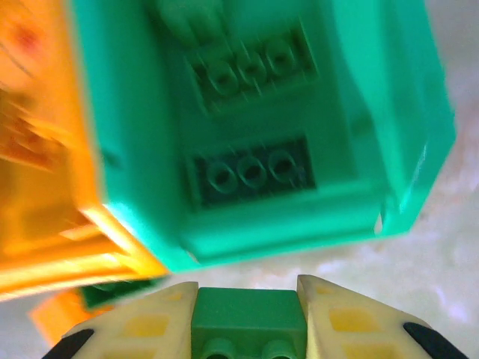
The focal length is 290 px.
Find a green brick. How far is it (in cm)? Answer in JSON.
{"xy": [236, 323], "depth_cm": 6.6}
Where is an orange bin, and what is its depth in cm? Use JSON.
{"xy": [62, 241], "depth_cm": 15.5}
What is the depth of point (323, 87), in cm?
17.0
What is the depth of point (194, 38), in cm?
16.7
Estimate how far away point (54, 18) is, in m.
0.109
